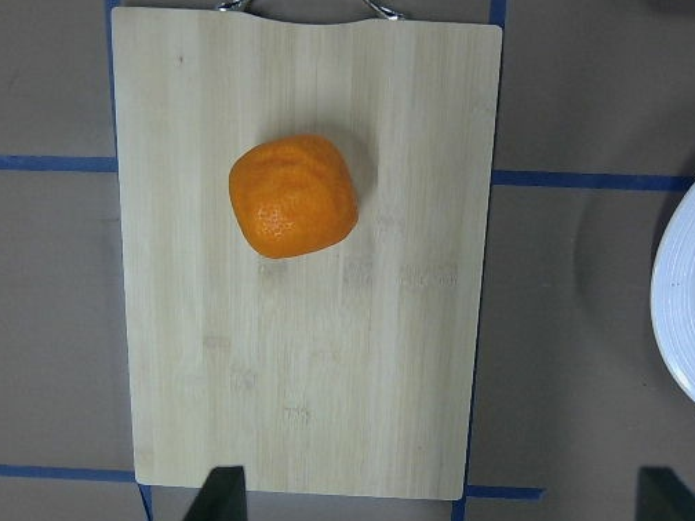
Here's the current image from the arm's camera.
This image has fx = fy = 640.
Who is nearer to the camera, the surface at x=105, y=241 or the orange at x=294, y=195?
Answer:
The closer one is the orange at x=294, y=195.
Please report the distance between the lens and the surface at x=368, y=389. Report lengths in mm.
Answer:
453 millimeters from the camera.
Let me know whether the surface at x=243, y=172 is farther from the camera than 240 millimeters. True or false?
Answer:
true
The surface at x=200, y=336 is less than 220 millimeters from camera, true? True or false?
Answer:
false
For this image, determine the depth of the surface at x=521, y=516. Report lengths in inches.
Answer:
Its depth is about 18.9 inches.
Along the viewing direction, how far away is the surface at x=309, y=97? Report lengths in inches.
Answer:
Depth: 16.0 inches.
